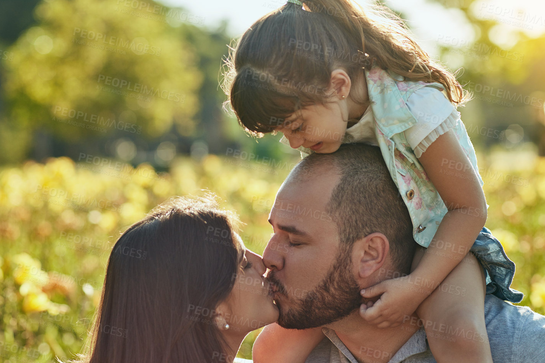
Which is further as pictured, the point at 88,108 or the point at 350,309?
the point at 88,108

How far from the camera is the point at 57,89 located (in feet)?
51.0

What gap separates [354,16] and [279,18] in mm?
348

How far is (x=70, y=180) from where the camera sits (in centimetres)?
648

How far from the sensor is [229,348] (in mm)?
2189

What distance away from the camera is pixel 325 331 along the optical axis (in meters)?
2.40

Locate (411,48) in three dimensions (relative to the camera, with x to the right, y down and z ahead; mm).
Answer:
(630, -606, 2408)

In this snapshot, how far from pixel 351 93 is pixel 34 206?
494 centimetres

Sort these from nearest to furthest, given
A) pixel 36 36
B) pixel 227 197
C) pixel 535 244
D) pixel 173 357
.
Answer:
pixel 173 357
pixel 535 244
pixel 227 197
pixel 36 36

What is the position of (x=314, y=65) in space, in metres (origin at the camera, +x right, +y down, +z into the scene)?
(0.18, -0.50, 2.25)

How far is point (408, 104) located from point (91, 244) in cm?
397

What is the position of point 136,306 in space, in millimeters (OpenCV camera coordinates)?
(-509, 468, 2003)

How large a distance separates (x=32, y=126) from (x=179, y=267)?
21.8 m

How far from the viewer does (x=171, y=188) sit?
6995 millimetres

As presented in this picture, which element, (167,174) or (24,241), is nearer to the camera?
(24,241)

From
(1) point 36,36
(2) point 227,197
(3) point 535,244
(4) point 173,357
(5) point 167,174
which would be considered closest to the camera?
(4) point 173,357

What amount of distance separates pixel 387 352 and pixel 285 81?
1212 millimetres

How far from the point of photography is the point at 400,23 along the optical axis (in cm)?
265

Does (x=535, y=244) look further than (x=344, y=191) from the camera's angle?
Yes

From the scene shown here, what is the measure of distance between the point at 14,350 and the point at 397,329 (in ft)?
7.43

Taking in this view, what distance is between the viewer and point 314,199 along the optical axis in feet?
7.34

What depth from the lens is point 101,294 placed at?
2248 mm

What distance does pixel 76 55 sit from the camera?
1560 cm
